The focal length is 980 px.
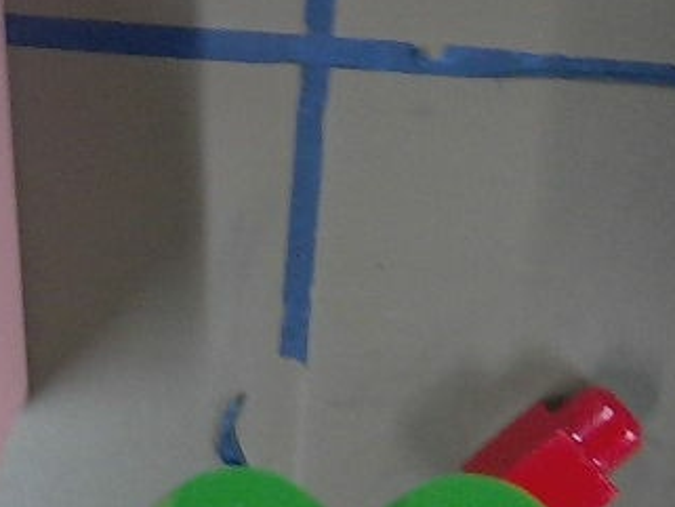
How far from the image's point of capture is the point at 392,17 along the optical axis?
1.067 ft

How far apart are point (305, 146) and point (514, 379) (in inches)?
4.31

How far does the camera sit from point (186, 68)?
323 mm

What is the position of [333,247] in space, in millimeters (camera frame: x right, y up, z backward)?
(-2, 2, -335)

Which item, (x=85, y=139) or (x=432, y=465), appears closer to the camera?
(x=85, y=139)

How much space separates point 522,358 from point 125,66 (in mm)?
168

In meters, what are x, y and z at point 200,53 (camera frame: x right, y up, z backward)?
(-0.045, 0.065, -0.322)

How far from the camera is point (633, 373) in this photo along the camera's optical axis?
350 mm

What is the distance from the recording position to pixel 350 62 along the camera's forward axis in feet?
1.070

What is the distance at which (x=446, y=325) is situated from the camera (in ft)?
1.123

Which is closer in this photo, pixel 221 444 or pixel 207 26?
pixel 207 26

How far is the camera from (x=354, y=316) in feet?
1.113

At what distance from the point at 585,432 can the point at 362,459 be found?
0.077m

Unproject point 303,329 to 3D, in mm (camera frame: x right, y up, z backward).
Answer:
(-12, -26, -339)

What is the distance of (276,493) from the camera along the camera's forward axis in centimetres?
13.0

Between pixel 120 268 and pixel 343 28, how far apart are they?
4.28 inches

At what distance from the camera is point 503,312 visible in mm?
343

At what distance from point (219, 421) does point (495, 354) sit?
0.327ft

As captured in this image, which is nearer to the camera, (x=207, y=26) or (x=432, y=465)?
(x=207, y=26)

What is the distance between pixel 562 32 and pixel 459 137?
0.152 feet

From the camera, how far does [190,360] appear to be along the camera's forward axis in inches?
13.30
